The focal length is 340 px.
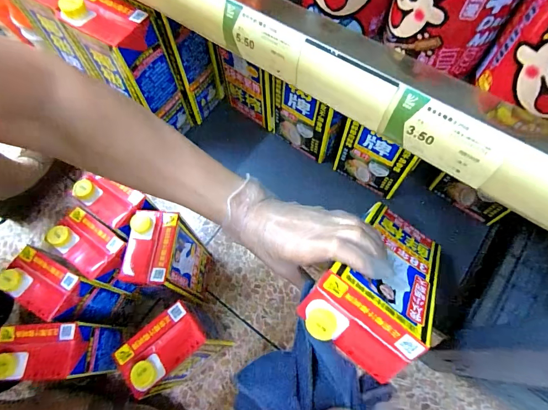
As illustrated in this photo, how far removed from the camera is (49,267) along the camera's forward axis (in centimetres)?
41.0

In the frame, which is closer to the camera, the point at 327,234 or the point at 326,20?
the point at 326,20

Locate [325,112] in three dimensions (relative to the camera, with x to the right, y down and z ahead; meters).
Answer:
(0.063, -0.113, 0.413)

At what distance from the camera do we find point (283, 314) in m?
0.562

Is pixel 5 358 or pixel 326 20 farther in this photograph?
pixel 5 358

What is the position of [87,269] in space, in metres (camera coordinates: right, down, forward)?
(-0.226, 0.078, 0.409)

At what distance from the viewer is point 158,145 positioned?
0.966 ft

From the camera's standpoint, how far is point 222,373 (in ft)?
1.739

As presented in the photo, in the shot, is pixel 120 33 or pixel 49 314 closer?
pixel 120 33

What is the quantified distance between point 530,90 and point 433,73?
5.3cm

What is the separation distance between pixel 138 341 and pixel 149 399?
7.54 inches

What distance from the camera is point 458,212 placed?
47.7cm

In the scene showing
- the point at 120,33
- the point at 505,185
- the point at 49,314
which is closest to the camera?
the point at 505,185

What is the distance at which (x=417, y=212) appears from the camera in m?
0.489

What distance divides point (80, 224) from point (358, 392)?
375 mm

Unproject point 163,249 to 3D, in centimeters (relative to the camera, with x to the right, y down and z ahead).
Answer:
(-13.6, 5.4, 41.6)

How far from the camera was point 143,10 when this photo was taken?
1.216ft

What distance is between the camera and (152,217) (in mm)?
431

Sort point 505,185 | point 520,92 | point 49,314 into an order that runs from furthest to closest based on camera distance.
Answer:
point 49,314, point 505,185, point 520,92

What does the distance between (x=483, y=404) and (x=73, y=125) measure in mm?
636

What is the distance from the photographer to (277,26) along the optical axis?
0.766ft

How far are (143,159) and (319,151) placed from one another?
26.0 centimetres

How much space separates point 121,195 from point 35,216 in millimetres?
341
